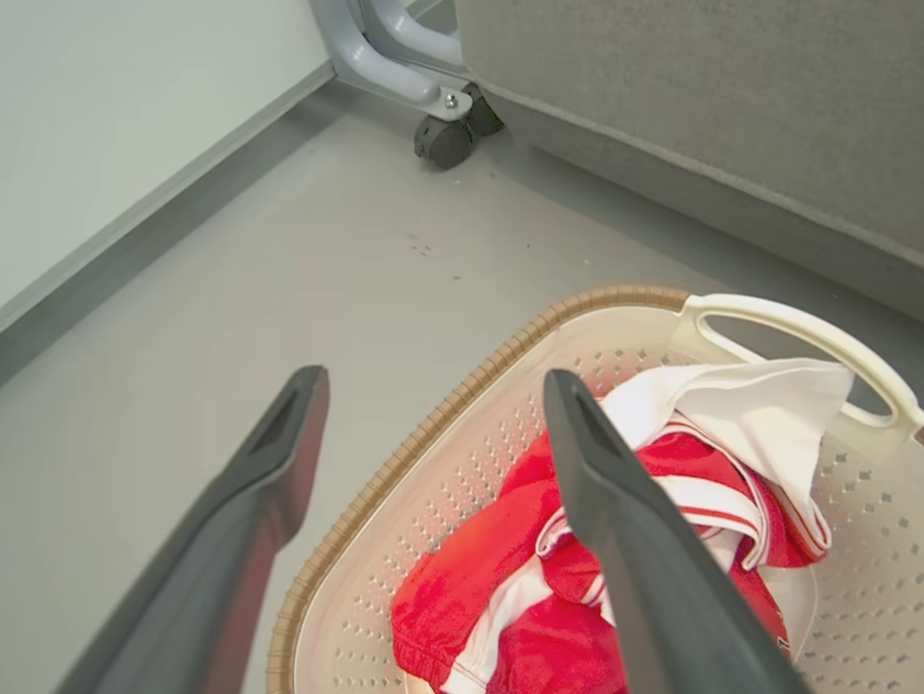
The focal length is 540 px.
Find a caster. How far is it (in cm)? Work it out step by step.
Location: (442, 135)
Opposite edges: (413, 141), (472, 147)
Apparent size = √((472 - 413)² + (147 - 141)²) = 59 px
Actual size ≈ 6.6 cm
Distance = focal length × actual size / apparent size = 540 × 6.6 / 59 = 60.4 cm
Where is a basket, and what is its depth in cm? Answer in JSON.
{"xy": [905, 607], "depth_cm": 23.9}
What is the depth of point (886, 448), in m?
0.246
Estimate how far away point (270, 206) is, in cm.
64.3
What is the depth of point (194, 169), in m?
0.598
